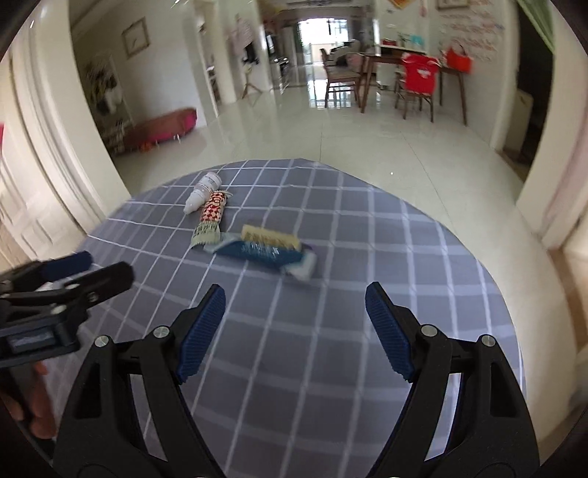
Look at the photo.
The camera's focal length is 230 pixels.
- In this picture, how far from the camera is the surface at (225, 231)?
- 20.6 centimetres from the camera.
- From the camera, how far is the small white plastic bottle? If something is missing from the image, reply 'N/A'.
- Approximately 23.6 centimetres.
- Where in the image do you see the long red-and-white patterned packet, and how far from the camera (in centimeters)? If something is missing from the image, reply 'N/A'.
- (211, 216), 21.5 centimetres
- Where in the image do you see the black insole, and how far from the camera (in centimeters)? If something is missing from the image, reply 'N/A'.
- N/A
